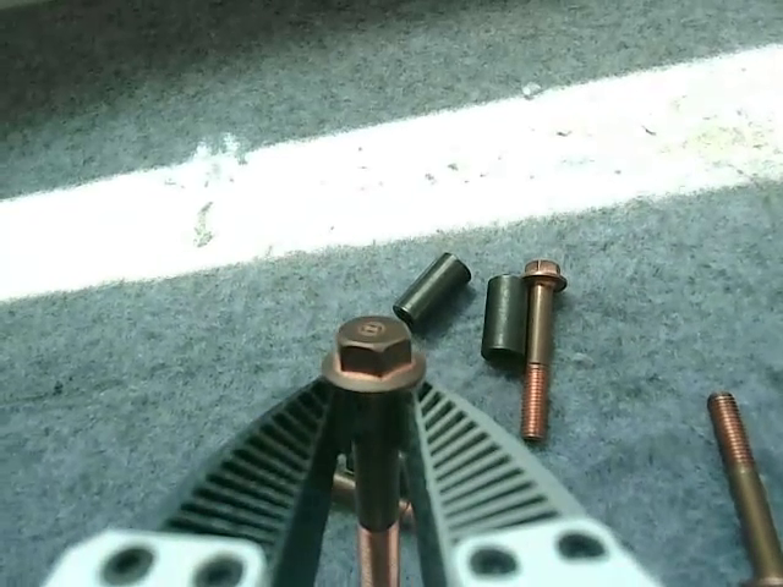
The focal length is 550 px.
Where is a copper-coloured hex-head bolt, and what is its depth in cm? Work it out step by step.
Position in the image: (542, 275)
Edges: (543, 438), (545, 260)
Size in pixels = √((545 - 543)² + (438 - 260)²) = 178 px
Physical size ≈ 7.4 cm
Distance = focal length × physical size / size in pixels = 550 × 7.4 / 178 = 22.9 cm
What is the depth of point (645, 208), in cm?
25.9
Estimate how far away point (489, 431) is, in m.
0.09
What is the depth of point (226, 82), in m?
0.33
